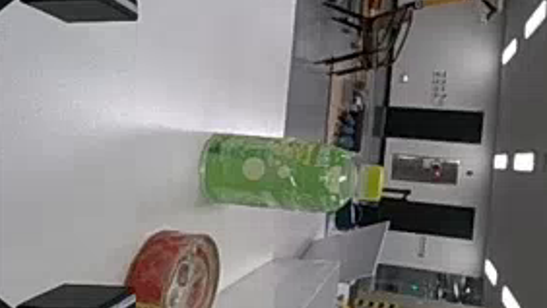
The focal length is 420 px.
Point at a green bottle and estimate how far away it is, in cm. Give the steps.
Pixel: (278, 175)
Edge pixels: (198, 165), (355, 180)
Span in the image = sqrt((355 - 198)**2 + (180 - 165)**2) = 158 px
Actual span ~ 13.3 cm
Depth = focal length * actual span / span in the image = 420 * 13.3 / 158 = 35.4 cm
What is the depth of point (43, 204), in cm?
20.9
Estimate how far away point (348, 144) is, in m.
5.16
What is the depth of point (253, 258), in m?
0.50
